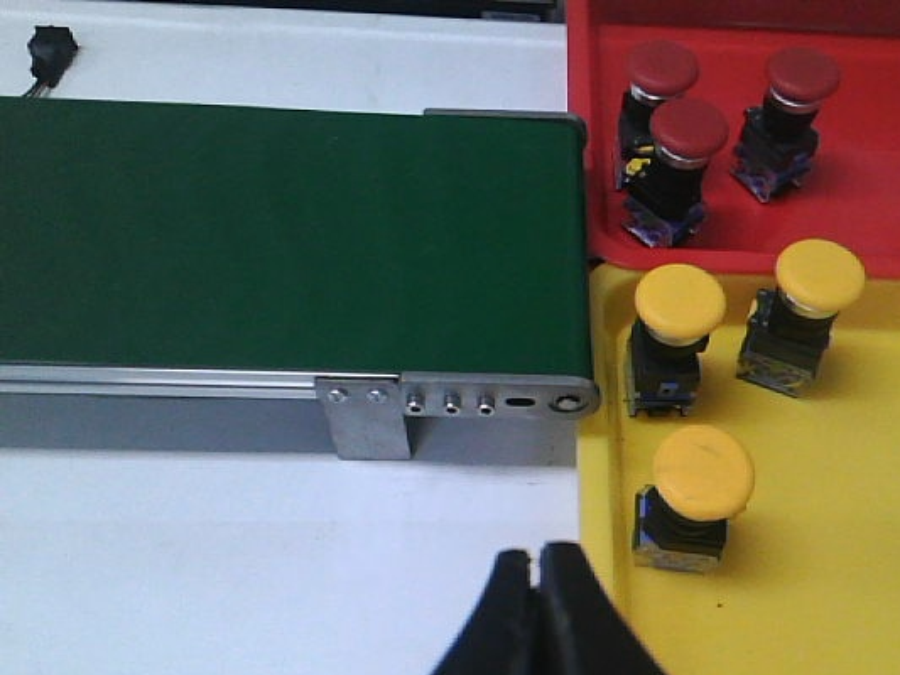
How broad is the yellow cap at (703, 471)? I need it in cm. 3.6 cm
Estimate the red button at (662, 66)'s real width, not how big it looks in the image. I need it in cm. 3.5 cm
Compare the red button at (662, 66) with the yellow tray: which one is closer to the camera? The yellow tray
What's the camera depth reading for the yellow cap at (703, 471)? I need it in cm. 30.3 cm
